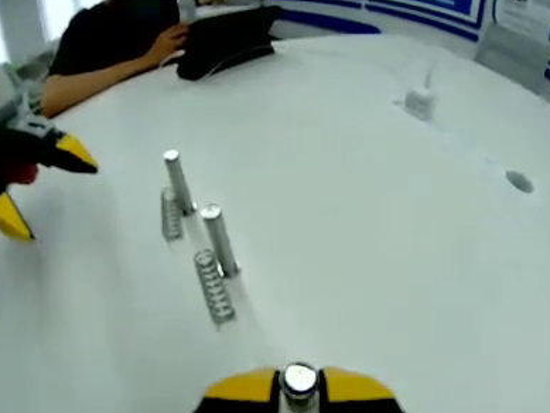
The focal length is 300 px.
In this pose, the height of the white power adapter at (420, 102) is 4.0 cm.
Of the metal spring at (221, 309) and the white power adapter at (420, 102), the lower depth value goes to the metal spring.
